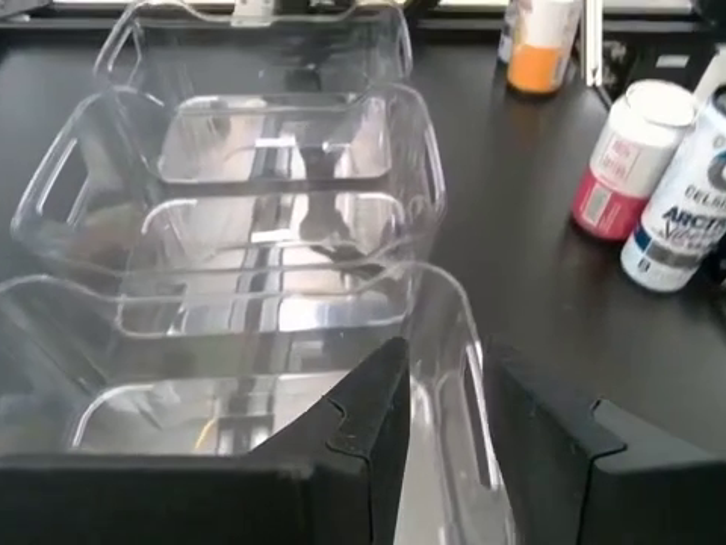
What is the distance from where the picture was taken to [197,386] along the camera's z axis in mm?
348

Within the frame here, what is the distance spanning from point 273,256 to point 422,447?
7.94 inches

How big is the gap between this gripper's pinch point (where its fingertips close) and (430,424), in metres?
0.23

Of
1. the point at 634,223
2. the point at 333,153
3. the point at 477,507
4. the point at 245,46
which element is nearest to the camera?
the point at 477,507

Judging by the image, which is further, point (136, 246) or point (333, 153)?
point (333, 153)

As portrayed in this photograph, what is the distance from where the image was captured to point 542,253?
0.42 metres

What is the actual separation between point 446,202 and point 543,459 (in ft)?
1.33

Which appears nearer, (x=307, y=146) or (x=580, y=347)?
(x=580, y=347)

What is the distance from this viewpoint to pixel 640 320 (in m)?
0.37

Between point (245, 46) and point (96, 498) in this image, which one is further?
point (245, 46)

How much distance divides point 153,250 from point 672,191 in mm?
408

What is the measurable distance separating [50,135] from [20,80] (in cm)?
13.0

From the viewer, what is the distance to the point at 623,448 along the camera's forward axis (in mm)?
58

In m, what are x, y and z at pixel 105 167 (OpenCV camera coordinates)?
(-0.198, -0.081, 0.397)

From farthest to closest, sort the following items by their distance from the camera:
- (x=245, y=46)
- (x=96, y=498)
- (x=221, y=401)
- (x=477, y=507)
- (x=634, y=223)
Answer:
(x=245, y=46)
(x=634, y=223)
(x=221, y=401)
(x=477, y=507)
(x=96, y=498)

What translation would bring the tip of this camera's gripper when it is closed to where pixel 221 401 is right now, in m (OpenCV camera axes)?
(-0.115, 0.068, 0.233)

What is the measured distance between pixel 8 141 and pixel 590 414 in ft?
2.06

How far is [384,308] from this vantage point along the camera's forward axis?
1.264 ft

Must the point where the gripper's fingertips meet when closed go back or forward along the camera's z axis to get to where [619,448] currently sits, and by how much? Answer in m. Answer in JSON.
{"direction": "back", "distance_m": 0.050}

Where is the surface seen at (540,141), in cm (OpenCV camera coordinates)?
(19.5, -14.3, 52.2)

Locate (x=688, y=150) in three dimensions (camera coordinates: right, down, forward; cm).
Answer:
(21.9, -8.2, 30.9)

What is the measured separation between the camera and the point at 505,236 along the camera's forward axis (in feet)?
1.42

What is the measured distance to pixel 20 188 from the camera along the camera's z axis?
1.591ft

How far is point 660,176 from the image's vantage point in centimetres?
35.3

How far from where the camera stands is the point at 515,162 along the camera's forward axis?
1.637 feet

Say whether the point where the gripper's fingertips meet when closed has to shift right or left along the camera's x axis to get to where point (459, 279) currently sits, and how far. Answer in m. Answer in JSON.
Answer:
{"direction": "right", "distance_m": 0.060}

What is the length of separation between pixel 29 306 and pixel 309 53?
19.07 inches
